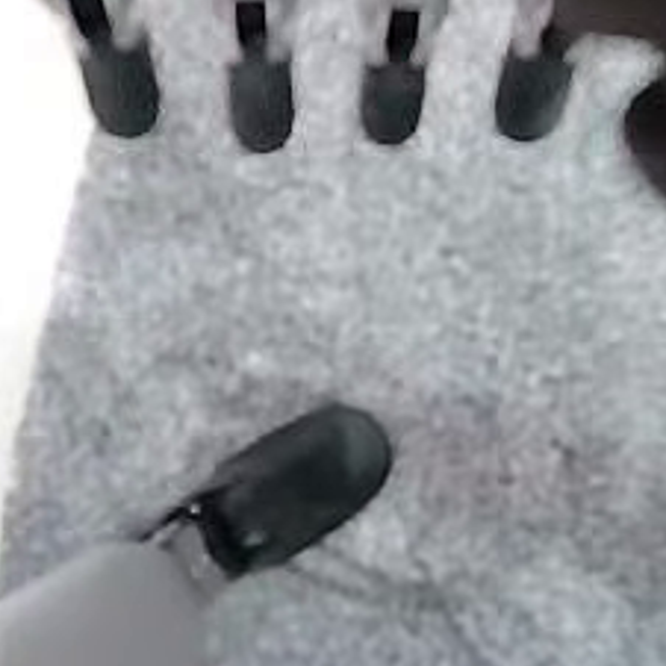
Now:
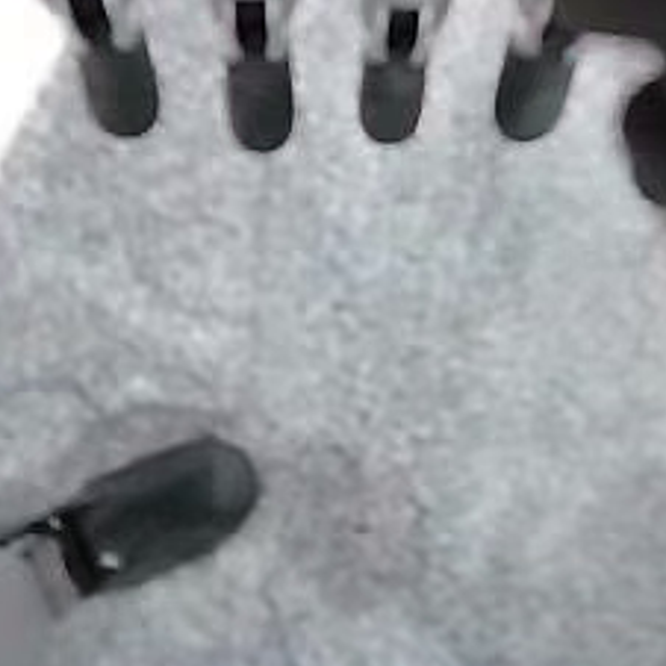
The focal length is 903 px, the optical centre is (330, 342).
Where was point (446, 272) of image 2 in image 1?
[557, 199]
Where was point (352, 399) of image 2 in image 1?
[475, 346]
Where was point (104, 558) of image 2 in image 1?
[249, 537]
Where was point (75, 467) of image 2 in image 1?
[205, 450]
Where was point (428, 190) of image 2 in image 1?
hidden
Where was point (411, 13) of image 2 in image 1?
on the gripper
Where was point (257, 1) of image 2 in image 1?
on the gripper
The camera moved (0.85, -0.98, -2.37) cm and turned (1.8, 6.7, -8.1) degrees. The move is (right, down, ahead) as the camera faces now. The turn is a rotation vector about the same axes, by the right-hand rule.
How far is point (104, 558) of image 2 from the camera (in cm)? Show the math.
In image 1: (249, 537)
Lens distortion: small
Corrected for the turn = (249, 537) rotated by (-1.8, -6.7, 8.1) degrees = (111, 550)
Parallax in y = 550 - 558 = -8 px, too small to triangulate
Depth ~ 51.9 cm
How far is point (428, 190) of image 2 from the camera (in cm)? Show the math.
In image 1: hidden, so can't triangulate
Depth ~ 63.5 cm
